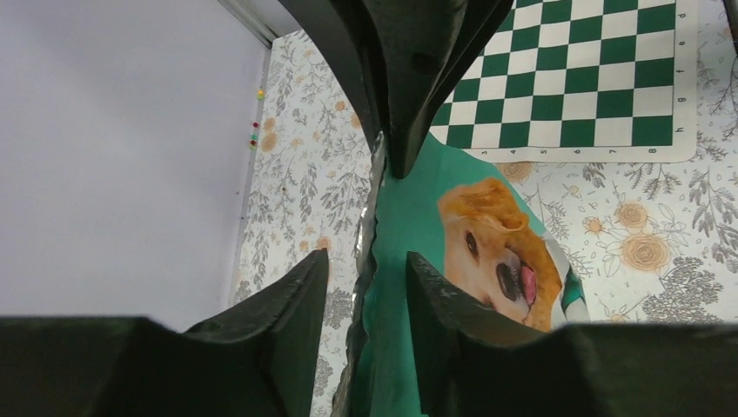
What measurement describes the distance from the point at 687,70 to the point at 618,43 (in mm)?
82

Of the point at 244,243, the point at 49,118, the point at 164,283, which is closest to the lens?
the point at 49,118

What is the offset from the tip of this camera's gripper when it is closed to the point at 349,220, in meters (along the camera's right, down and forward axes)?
(-0.031, -0.007, 0.431)

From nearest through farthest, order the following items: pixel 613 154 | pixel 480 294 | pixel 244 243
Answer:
pixel 480 294 < pixel 613 154 < pixel 244 243

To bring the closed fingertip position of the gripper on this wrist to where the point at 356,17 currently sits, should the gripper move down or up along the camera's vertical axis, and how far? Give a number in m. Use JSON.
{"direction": "up", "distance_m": 0.064}

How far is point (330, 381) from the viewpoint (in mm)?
520

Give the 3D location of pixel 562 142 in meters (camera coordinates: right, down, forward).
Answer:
(0.238, -0.087, 0.461)

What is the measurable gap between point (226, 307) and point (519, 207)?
22.70 inches

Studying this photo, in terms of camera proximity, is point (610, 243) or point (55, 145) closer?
point (610, 243)

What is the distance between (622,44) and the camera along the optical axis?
45.9 cm

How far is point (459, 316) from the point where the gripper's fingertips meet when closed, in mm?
70

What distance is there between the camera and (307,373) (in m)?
0.10

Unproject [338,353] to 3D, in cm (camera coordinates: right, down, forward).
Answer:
(-4.6, 19.9, 52.7)

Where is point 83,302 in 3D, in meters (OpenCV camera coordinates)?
(-0.370, 0.116, 0.475)

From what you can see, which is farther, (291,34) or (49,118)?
(291,34)

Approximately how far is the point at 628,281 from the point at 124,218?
2.111ft

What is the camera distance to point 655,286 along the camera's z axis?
1.244 feet

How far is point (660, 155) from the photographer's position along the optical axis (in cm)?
40.7

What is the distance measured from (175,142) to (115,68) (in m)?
0.13

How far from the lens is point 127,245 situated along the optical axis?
0.53 metres

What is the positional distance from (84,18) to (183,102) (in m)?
0.17

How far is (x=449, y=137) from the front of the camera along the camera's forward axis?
0.54 meters

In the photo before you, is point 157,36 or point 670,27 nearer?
point 670,27

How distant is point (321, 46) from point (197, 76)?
668 millimetres

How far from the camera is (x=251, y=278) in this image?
643 millimetres

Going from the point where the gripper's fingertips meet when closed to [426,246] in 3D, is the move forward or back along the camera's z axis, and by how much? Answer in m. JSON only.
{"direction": "forward", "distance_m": 0.021}

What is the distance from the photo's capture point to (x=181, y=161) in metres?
0.62
